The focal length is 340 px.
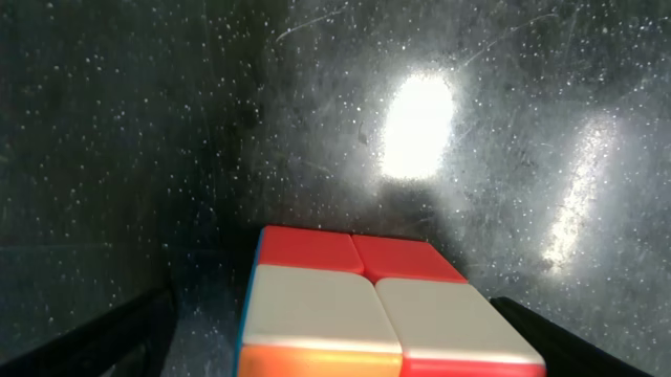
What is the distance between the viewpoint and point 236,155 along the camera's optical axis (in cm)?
9.6

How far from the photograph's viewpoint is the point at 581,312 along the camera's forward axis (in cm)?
11.9

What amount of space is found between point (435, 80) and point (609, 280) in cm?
9.3

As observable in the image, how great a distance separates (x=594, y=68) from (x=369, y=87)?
6.7 cm

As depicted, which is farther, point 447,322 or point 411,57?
point 411,57

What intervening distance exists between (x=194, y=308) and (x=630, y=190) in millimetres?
143

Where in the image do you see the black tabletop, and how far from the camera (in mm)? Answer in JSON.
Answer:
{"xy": [127, 125], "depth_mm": 92}

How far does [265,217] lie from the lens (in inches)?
3.97

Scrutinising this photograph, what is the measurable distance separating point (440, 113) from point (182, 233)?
8.2 centimetres

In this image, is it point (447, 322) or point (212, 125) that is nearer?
point (447, 322)

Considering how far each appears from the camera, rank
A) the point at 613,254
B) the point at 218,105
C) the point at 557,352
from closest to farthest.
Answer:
1. the point at 557,352
2. the point at 218,105
3. the point at 613,254

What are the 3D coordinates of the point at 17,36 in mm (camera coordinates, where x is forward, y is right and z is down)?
(85, -79, -39)

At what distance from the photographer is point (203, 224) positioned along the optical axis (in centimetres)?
10.0

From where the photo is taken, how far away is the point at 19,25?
8.5cm

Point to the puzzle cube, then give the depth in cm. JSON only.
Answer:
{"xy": [361, 298], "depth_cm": 6.7}

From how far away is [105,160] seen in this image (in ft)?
0.31

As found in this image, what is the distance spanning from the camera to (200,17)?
88 millimetres

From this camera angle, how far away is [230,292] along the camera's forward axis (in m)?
0.10

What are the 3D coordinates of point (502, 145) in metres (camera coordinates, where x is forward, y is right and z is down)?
(0.102, 0.051, -0.014)
